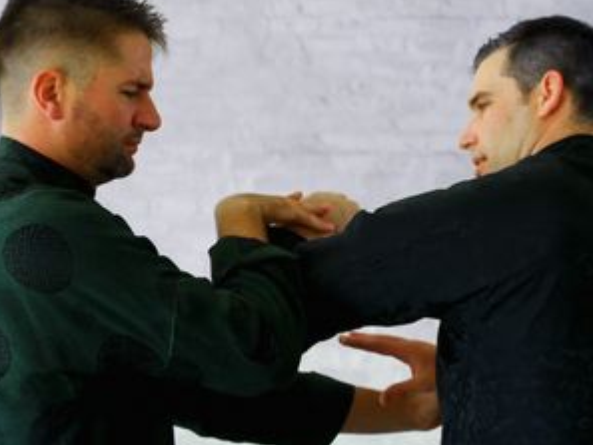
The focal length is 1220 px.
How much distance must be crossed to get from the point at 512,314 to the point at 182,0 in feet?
13.6

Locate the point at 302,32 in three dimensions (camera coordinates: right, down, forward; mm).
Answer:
(26, -826, 5352)

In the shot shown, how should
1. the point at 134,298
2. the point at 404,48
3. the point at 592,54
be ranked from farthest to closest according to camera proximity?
the point at 404,48
the point at 592,54
the point at 134,298

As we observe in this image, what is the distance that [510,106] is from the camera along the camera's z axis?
1684 mm

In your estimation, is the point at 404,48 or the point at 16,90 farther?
the point at 404,48

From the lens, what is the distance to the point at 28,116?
155 centimetres

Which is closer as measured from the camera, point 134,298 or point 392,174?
point 134,298

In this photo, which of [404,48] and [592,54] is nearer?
[592,54]

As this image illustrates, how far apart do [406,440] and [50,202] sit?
4.10 metres

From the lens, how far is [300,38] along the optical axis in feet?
17.6

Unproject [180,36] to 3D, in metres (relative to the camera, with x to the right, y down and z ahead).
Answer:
(-0.50, -0.81, 5.36)

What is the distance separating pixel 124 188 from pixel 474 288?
401cm

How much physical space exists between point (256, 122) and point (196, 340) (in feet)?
13.3

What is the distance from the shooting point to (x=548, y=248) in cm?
143

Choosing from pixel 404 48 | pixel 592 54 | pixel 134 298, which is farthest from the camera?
pixel 404 48

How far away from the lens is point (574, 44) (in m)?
1.65

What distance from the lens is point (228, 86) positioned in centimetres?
535

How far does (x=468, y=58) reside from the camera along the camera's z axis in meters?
5.34

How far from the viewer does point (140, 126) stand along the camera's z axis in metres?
1.58

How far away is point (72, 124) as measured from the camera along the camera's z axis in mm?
1537

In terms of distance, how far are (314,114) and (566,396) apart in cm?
401

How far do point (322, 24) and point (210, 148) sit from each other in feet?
2.39

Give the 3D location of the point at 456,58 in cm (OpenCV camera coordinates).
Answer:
(69, -71, 533)
